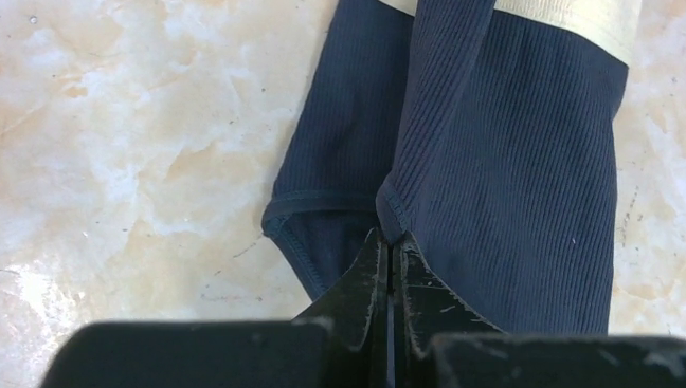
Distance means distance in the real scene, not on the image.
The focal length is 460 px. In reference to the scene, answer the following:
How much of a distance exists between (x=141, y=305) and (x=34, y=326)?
1.38 inches

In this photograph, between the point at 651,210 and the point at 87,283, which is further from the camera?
the point at 651,210

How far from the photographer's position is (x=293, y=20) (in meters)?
0.194

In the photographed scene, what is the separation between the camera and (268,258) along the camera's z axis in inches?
7.45

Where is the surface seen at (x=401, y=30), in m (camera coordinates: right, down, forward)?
(0.026, -0.072, 0.196)

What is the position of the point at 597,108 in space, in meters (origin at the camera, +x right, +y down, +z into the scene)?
(0.113, -0.038, 0.191)

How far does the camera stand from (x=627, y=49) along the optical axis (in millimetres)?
200

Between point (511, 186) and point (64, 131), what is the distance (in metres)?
0.177

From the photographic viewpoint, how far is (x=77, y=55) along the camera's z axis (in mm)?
180

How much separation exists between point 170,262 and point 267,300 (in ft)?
0.130

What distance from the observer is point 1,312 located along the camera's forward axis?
17.4cm

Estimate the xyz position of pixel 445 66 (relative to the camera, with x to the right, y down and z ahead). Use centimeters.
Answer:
(3.6, -4.4, 15.5)

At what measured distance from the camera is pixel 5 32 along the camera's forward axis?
0.177 metres

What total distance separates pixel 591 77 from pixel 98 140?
0.667ft

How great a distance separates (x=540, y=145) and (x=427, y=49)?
0.233 feet

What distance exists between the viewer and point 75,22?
0.180 meters

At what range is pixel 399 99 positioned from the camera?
19.5 centimetres

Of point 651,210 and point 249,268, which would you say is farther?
point 651,210

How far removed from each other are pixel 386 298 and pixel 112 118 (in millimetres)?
139

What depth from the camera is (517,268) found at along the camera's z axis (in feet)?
0.629
